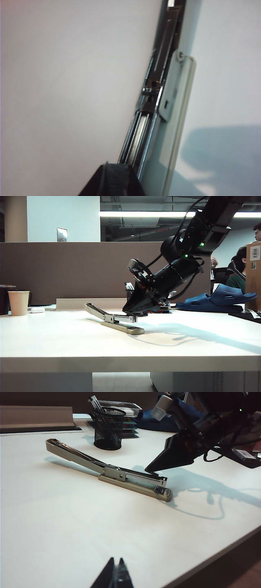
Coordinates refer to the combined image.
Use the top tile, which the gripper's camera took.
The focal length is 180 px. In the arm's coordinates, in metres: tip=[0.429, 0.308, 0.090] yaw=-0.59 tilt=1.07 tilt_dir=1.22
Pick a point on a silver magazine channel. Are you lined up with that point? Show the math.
Silver magazine channel: at (140, 138)
Spot straight below the gripper: (115, 169)
Error right in the image ≈ 0.007 m
Error up in the image ≈ 0.020 m
Image right, in the arm's axes = (cos(yaw), sin(yaw)) = (cos(-0.59), sin(-0.59)) = (0.831, -0.556)
Image up, in the arm's axes = (-sin(yaw), cos(yaw)) = (0.556, 0.831)
Move = error right × image right + error up × image up = 0.007 × (0.831, -0.556) + 0.020 × (0.556, 0.831) = (0.017, 0.013) m
Goal = tip + move = (0.429, 0.308) + (0.017, 0.013) = (0.446, 0.321) m
Distance to move = √(0.017² + 0.013²) = 0.021 m
Lined up (within 0.02 m)? 0.021 ≥ 0.02, so no
